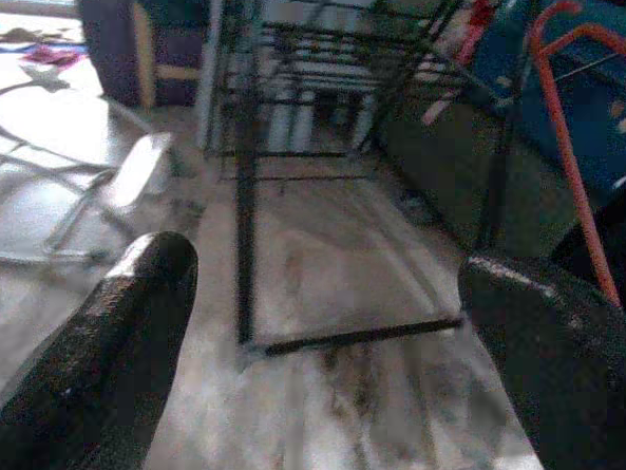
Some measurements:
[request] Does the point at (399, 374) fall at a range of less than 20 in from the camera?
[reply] no
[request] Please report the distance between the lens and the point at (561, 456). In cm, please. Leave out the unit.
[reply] 7.1
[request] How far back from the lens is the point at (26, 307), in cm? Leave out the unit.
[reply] 87.8
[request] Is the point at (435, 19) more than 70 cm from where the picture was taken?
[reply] yes
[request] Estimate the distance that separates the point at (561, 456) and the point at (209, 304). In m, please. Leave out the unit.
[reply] 0.956
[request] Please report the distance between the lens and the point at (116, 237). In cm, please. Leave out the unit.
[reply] 105.5
